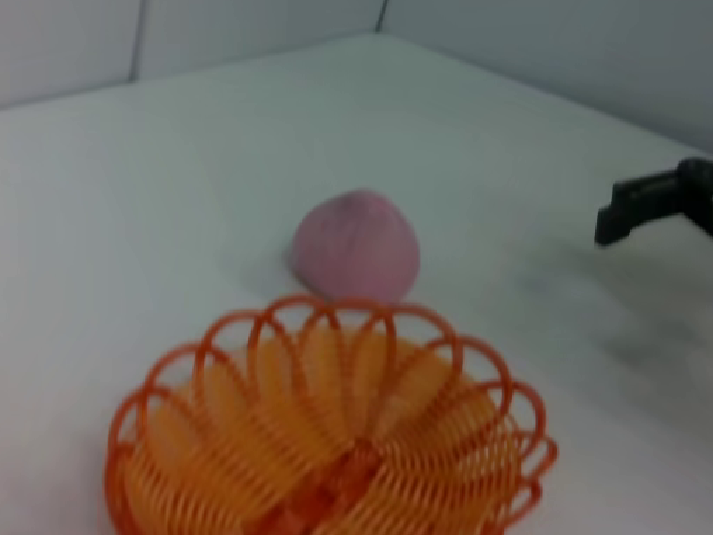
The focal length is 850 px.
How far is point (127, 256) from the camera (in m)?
0.423
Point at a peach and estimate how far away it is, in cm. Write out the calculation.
Pixel: (355, 247)
Endpoints: (292, 239), (418, 249)
Apparent size = sqrt((418 - 292)**2 + (249 - 239)**2) = 126 px
Physical size ~ 6.3 cm
Depth = focal length * physical size / apparent size = 850 * 6.3 / 126 = 42.5 cm
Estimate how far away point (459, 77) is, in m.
0.823
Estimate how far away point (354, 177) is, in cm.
56.6
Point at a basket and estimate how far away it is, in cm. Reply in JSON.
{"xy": [330, 434], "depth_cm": 32.8}
